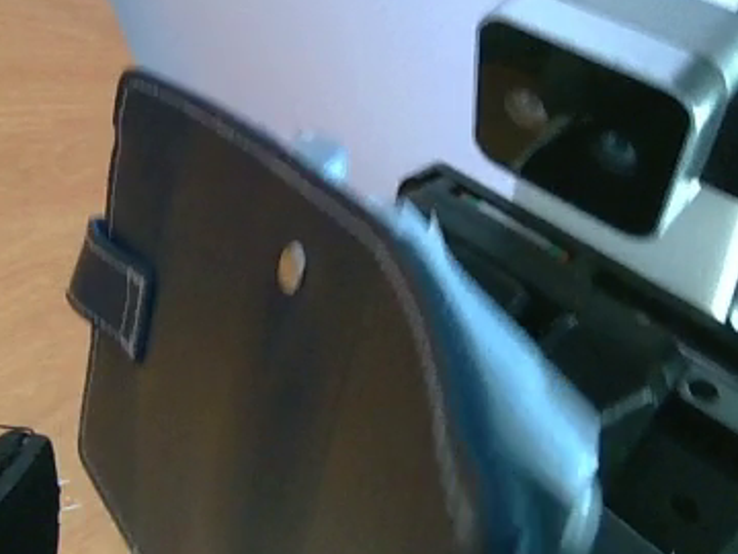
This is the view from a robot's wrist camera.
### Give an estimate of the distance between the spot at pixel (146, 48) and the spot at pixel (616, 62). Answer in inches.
~34.3 in

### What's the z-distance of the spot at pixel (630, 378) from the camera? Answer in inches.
~6.5 in

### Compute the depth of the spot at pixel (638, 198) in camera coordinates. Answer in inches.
~6.1 in

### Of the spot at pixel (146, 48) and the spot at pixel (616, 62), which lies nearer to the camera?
The spot at pixel (616, 62)

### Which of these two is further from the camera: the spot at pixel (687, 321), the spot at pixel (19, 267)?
The spot at pixel (19, 267)

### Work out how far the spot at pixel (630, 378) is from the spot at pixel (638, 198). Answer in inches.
~1.4 in

